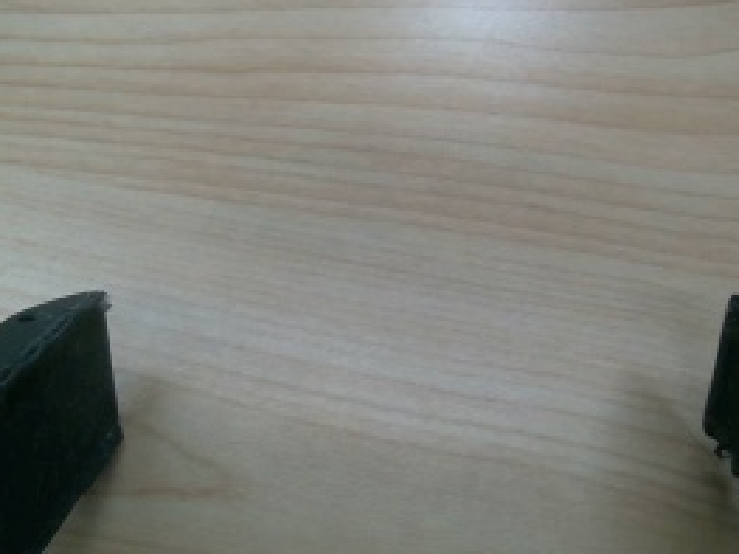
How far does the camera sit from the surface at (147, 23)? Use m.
about 0.140 metres
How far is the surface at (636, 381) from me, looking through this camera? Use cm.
about 10.7 centimetres
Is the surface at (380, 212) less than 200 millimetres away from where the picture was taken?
yes
